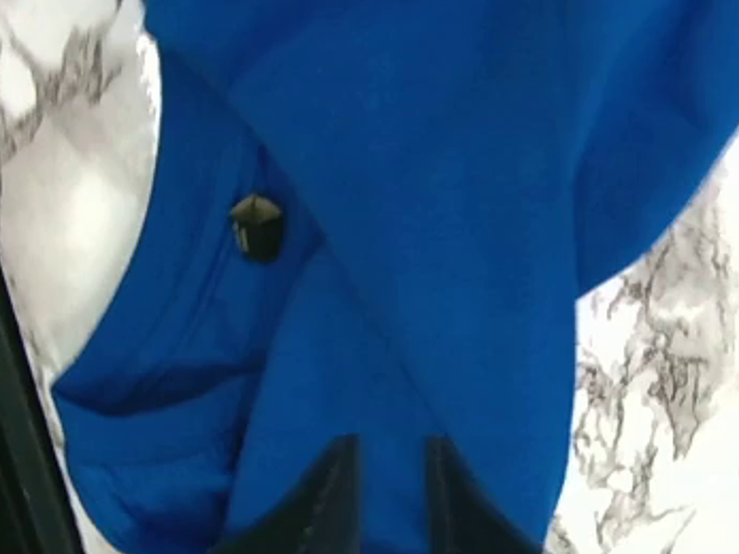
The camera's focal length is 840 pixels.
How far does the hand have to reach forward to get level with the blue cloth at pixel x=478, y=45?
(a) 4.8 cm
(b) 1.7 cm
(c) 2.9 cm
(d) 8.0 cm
d
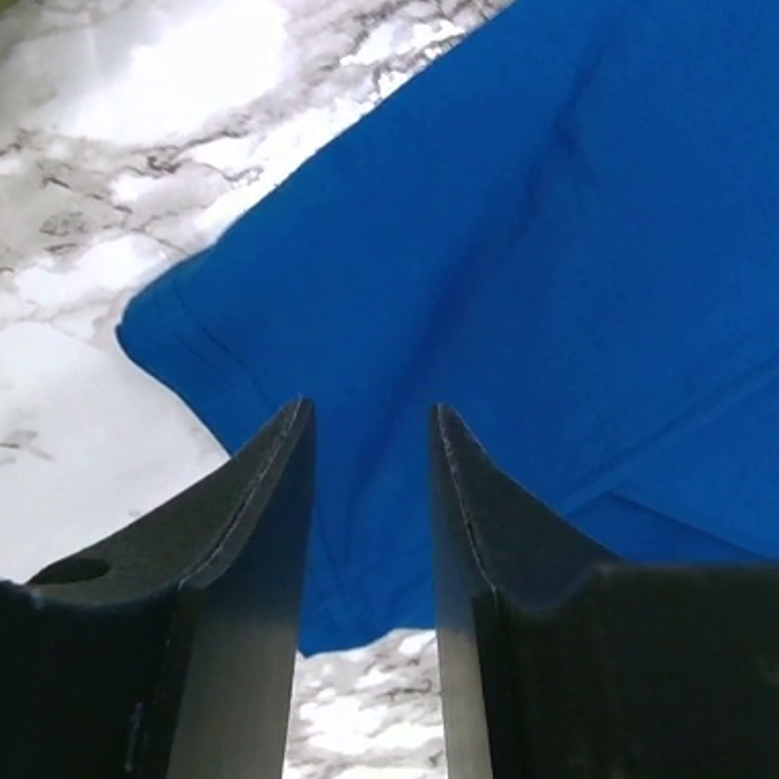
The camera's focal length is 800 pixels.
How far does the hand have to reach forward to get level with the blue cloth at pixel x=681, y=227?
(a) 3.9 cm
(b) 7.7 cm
b
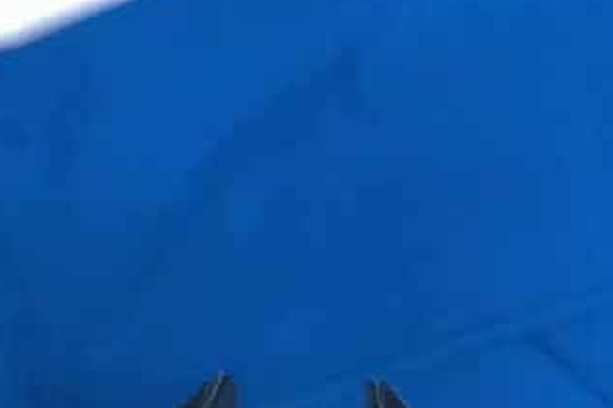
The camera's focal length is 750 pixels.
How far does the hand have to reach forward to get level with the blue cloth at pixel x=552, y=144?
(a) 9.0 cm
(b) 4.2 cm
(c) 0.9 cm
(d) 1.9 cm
a
